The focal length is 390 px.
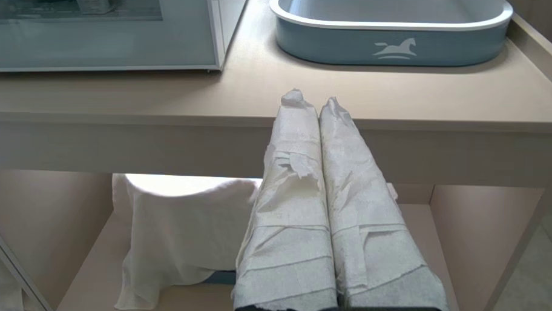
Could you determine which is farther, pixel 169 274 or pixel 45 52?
pixel 169 274

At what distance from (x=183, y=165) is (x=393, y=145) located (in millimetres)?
268

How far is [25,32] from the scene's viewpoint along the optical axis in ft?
1.654

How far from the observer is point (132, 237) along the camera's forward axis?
77.8cm

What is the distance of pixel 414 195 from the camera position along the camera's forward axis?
1.002 meters

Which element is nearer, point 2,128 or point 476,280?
point 2,128

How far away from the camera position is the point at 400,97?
18.86 inches

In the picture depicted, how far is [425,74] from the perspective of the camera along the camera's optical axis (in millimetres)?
520

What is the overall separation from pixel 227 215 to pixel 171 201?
0.105 metres

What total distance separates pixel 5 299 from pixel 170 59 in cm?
67.7

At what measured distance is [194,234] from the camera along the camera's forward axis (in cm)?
76.3

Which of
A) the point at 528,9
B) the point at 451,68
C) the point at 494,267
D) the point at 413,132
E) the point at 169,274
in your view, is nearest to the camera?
the point at 413,132

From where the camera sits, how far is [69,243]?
860mm

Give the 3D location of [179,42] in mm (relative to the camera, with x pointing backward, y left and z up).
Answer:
(-500, 123, 144)

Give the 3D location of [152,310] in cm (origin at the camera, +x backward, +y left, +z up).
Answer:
(-81.5, 25.2, -31.6)

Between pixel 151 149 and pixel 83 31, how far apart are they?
173 mm

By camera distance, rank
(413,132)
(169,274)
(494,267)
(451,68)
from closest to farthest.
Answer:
(413,132) < (451,68) < (494,267) < (169,274)

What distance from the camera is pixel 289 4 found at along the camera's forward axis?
0.712 m

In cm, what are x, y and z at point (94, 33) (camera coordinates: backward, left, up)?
(-50.0, 23.2, 15.5)

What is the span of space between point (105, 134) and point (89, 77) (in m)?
0.103

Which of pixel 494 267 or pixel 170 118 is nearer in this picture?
pixel 170 118

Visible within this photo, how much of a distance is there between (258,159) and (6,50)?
0.365 meters

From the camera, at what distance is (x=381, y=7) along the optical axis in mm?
722
